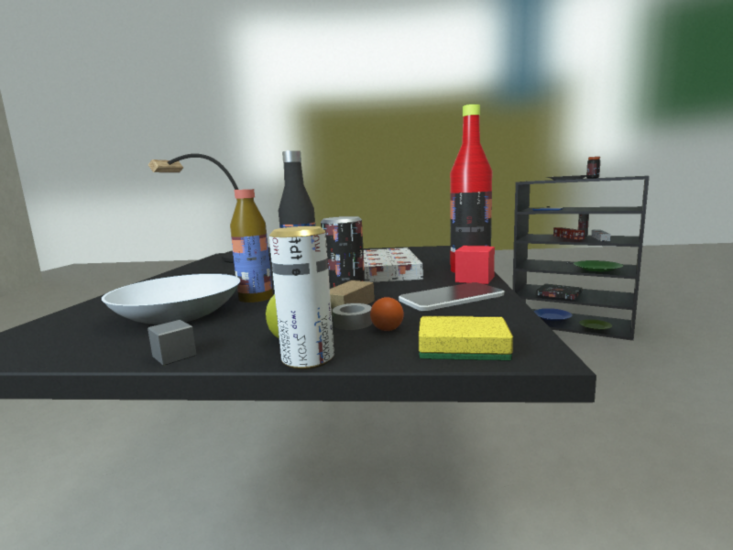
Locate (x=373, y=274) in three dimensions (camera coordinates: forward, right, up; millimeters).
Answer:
(735, 12, 1)

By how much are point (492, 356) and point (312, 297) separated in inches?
7.12

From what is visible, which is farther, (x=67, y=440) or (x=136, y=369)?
(x=67, y=440)

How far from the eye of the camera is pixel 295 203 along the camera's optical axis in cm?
66.0

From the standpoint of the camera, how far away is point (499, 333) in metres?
0.395

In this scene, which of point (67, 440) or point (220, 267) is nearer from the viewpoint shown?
point (220, 267)

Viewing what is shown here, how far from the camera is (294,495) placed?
1.147m

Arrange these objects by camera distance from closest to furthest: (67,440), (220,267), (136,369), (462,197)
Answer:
(136,369), (462,197), (220,267), (67,440)

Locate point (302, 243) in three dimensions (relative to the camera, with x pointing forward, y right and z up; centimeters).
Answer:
(36.8, -5.7, 2.8)

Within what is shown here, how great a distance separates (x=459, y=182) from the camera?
0.738 m

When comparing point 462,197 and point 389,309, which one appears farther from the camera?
point 462,197

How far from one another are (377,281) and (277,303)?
1.185 ft

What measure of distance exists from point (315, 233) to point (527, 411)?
55.27 inches

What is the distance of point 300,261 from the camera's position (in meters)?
0.370

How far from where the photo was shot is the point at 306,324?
383 mm

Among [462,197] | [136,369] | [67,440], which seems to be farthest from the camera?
[67,440]

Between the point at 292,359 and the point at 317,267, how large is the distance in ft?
0.305

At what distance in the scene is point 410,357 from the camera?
413 millimetres

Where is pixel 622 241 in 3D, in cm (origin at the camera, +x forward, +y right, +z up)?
(208.7, 130.5, 17.0)

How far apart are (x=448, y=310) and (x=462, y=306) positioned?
26mm

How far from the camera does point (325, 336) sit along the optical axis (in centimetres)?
39.7

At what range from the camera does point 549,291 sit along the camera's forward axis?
91.38 inches

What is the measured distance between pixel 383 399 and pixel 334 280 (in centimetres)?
28.9
